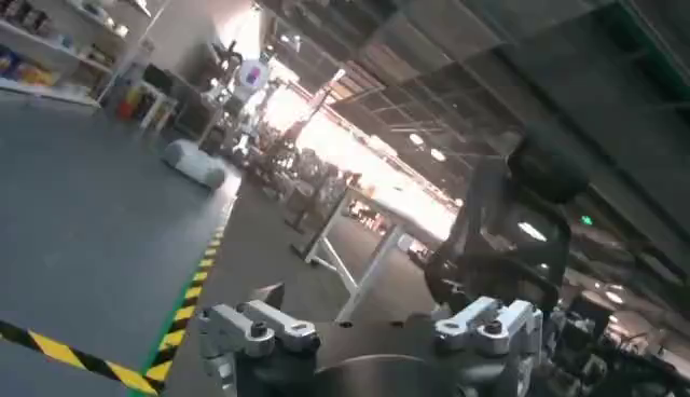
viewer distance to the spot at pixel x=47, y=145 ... 2.11 m.
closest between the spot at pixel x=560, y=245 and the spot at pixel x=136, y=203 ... The spot at pixel x=560, y=245.
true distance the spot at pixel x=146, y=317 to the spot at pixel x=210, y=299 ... 0.38 m.
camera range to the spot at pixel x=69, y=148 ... 2.29 m.
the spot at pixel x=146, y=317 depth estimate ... 1.15 m.
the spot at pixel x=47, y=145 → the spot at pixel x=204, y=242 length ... 1.09 m.
